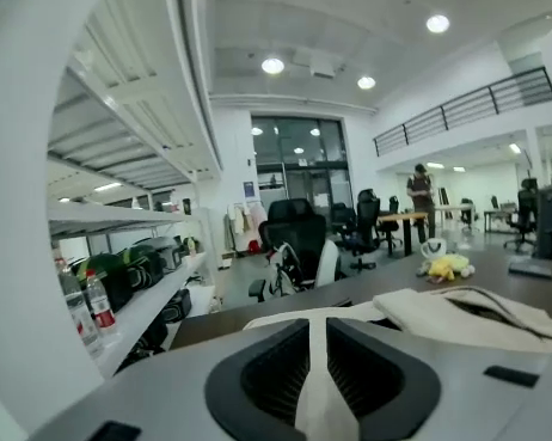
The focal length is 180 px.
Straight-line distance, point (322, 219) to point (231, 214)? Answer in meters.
about 4.20 meters
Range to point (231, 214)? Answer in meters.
about 5.23 meters
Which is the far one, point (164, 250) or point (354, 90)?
point (354, 90)
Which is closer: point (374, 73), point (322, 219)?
point (322, 219)
